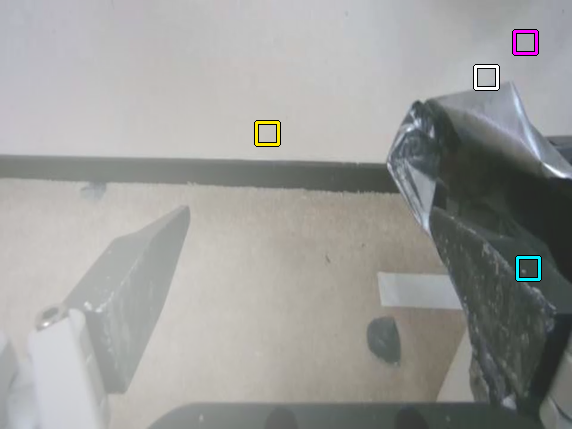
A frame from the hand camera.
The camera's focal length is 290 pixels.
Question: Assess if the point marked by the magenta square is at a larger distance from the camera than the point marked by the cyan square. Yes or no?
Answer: yes

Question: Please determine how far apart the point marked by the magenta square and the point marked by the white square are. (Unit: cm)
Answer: 6

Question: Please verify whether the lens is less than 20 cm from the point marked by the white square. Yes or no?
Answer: no

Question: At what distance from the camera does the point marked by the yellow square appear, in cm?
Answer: 59

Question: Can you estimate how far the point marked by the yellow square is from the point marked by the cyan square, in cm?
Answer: 54

